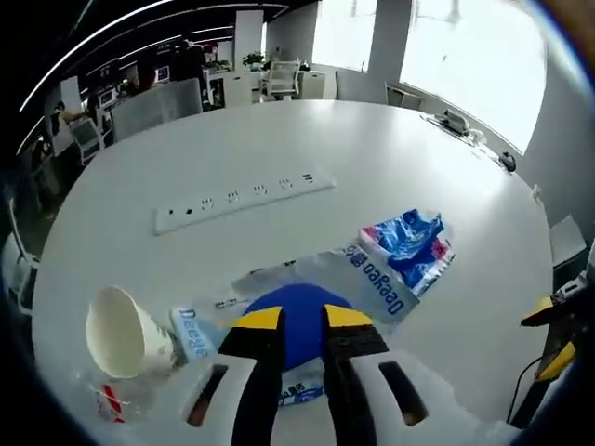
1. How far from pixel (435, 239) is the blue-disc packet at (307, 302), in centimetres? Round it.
around 20 cm
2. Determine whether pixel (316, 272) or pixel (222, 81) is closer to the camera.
pixel (316, 272)
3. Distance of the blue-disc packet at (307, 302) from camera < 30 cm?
yes
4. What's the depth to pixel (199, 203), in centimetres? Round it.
around 27 cm
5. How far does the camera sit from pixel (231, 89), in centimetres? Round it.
around 219 cm
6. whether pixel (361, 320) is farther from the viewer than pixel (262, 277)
no
